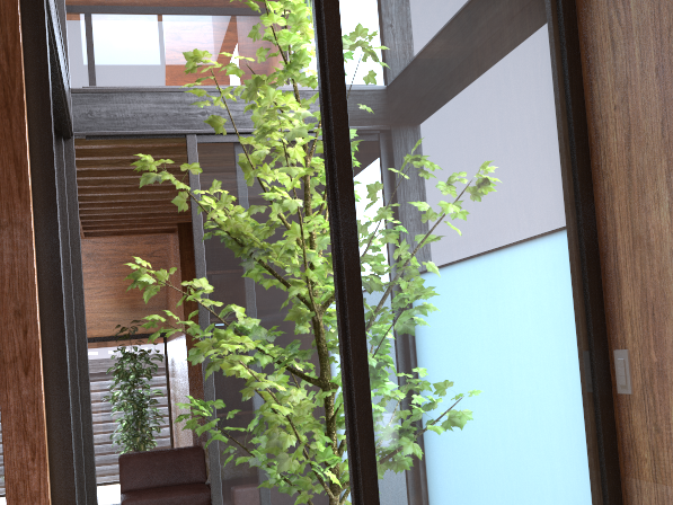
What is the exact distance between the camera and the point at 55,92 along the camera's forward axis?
3884 mm

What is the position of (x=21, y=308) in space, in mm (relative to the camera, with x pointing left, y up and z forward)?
(773, -139, 2524)

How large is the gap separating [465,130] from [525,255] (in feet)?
1.31

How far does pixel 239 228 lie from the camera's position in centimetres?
380

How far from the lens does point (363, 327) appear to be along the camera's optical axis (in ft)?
8.91

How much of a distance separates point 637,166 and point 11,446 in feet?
5.77

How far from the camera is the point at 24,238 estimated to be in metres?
2.54

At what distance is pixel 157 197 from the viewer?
668cm

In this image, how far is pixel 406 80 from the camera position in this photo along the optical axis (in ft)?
9.33

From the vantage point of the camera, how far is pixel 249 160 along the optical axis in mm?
3661

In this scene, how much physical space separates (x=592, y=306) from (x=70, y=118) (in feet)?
8.18

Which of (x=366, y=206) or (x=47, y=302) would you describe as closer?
(x=47, y=302)

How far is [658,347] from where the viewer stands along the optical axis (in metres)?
2.59

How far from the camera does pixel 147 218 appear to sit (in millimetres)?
7513

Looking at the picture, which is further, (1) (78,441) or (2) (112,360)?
(2) (112,360)

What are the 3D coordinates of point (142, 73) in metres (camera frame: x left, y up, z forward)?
(0.90, 0.83, 4.78)

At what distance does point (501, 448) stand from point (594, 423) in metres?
0.30

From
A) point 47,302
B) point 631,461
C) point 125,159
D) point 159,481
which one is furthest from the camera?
point 159,481

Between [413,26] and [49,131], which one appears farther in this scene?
[413,26]

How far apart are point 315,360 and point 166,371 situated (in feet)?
20.7

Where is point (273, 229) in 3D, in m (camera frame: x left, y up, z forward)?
(0.23, 0.09, 3.76)

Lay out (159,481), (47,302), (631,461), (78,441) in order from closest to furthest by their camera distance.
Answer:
(47,302)
(631,461)
(78,441)
(159,481)

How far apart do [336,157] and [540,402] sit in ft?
2.98
